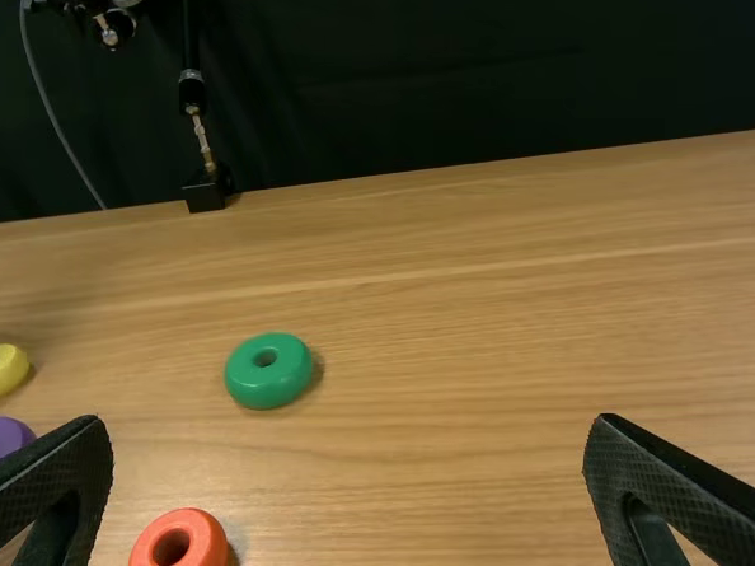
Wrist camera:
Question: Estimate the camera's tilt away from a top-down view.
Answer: ~56°.

